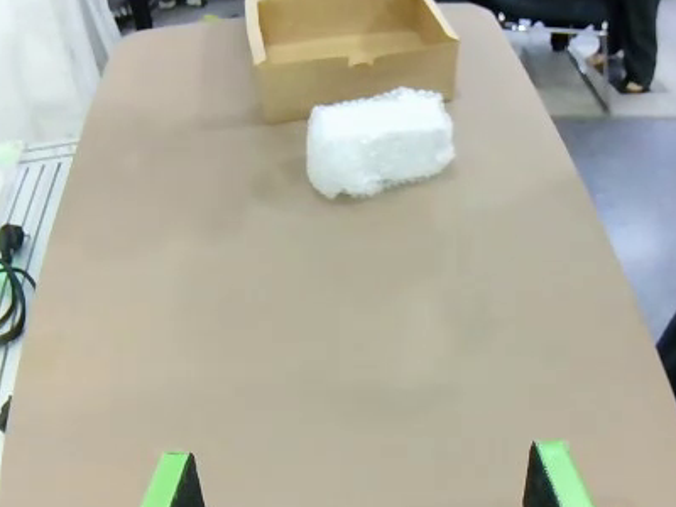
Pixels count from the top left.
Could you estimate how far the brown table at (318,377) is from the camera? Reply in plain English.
It's about 51.1 centimetres away.

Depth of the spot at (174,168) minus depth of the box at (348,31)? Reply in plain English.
Close to -16.5 centimetres.

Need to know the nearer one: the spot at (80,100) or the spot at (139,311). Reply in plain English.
The spot at (139,311) is closer.

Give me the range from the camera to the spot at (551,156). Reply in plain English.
Roughly 68.2 centimetres.

